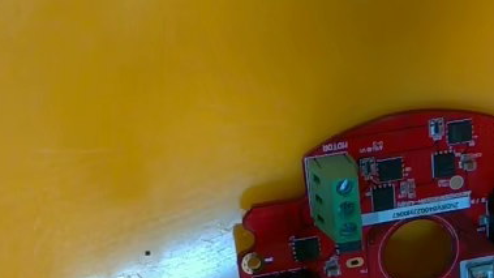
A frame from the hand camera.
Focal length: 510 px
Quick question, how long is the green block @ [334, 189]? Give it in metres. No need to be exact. 0.02
